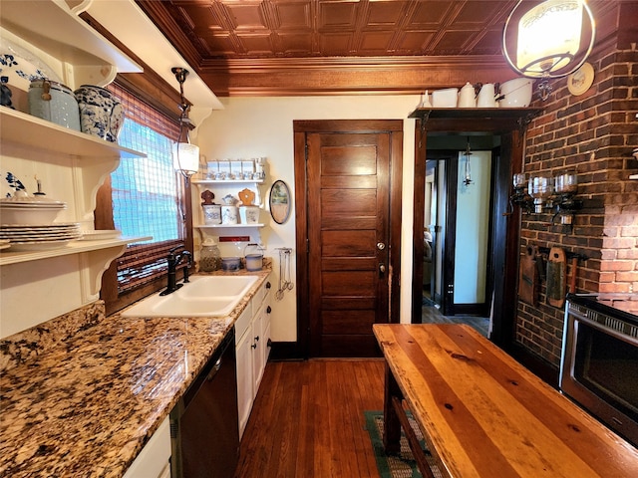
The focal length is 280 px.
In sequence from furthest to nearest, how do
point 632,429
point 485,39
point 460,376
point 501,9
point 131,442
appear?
point 485,39 → point 501,9 → point 632,429 → point 460,376 → point 131,442

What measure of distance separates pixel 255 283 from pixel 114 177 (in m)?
1.07

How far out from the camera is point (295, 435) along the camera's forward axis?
70.7 inches

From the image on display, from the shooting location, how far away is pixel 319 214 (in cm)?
259

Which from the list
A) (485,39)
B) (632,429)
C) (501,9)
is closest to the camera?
(632,429)

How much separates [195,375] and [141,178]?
1.37 m

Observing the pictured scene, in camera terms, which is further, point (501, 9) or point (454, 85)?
point (454, 85)

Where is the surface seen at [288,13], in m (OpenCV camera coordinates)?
(-0.20, -1.51, 1.86)

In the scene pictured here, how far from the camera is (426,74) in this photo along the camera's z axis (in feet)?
8.04

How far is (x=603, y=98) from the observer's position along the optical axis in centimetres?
179

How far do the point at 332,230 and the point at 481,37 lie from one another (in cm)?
191

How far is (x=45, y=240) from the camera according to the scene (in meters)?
0.85

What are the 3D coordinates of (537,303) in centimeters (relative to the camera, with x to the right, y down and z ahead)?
(183, 54, 233)

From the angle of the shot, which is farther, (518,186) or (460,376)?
(518,186)

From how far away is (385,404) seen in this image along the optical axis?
164cm

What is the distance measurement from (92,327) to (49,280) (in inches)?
12.1

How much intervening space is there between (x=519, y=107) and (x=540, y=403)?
235cm

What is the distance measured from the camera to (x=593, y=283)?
1823 millimetres

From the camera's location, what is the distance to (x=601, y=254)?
69.9 inches

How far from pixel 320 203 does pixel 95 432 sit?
214 centimetres

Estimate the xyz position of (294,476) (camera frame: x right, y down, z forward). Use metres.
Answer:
(-0.13, 1.30, 1.52)

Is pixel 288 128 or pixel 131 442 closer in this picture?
pixel 131 442

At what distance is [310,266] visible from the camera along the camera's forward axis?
264 cm
